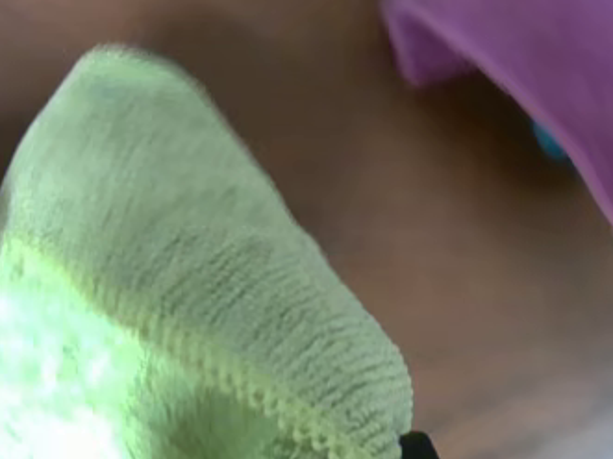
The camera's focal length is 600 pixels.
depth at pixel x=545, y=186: 0.24 meters.
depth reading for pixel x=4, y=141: 0.19 meters.
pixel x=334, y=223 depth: 0.21 meters.
